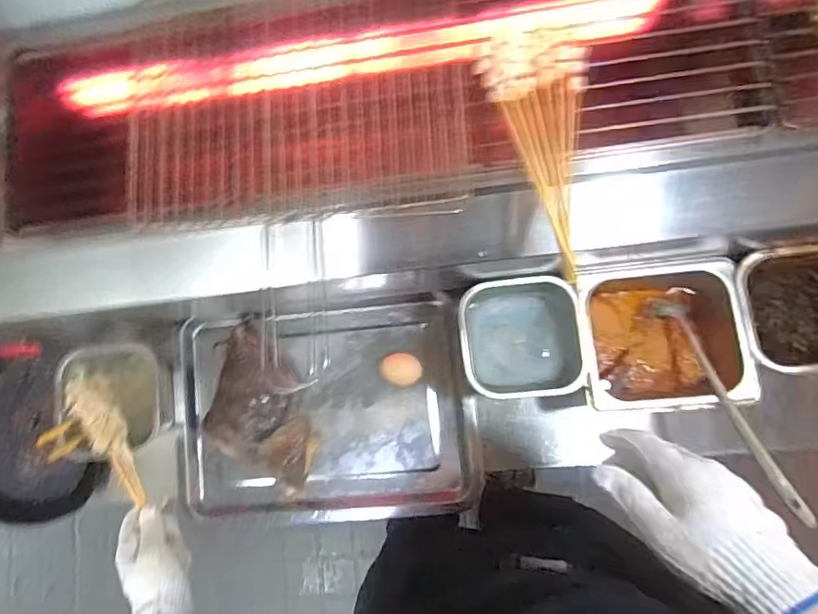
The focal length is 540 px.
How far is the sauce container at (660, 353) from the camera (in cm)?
62.6
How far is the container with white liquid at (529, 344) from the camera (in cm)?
65.0
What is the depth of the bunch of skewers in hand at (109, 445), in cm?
63.4
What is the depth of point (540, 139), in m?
0.477
